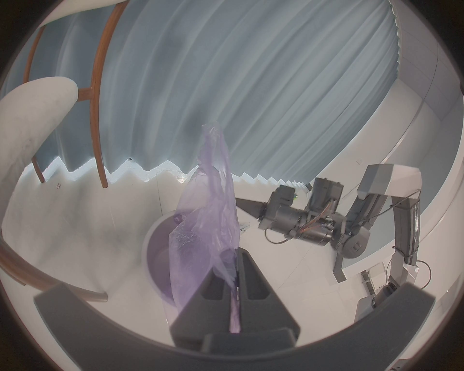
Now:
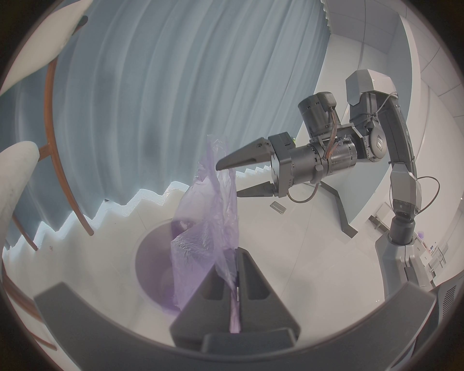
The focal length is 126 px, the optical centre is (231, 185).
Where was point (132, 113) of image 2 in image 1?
[187, 87]
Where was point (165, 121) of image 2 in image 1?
[217, 107]
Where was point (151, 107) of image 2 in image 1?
[208, 88]
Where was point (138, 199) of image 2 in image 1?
[161, 169]
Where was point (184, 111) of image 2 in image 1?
[237, 104]
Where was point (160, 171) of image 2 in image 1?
[193, 152]
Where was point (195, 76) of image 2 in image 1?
[261, 74]
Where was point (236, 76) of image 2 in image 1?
[299, 88]
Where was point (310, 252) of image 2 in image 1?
[297, 280]
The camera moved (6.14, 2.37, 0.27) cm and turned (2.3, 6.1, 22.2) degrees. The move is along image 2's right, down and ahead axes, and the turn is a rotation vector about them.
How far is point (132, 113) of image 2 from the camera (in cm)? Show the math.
Same point in image 1: (187, 87)
Lens distortion: too large to triangulate
Depth: about 37.9 cm
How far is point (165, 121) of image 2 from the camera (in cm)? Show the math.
Same point in image 1: (217, 107)
Lens distortion: too large to triangulate
Depth: about 45.4 cm
